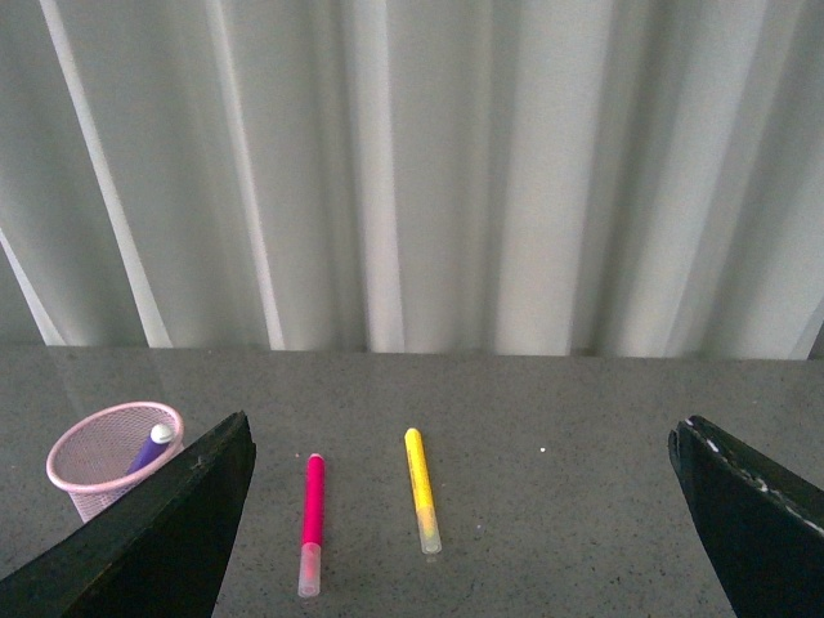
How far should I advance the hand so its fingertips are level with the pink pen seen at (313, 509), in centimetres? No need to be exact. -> ~21 centimetres.
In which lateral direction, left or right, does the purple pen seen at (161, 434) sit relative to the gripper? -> Left.
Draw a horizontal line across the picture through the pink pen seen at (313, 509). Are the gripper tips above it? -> Yes.
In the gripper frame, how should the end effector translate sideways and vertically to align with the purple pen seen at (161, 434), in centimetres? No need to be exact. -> Left by 19 centimetres, down by 19 centimetres.
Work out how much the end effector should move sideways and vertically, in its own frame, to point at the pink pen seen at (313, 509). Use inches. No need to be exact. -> Left by 4 inches, down by 11 inches.
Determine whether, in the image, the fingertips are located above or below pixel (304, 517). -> Above.
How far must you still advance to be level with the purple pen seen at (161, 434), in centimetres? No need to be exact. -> ~20 centimetres.
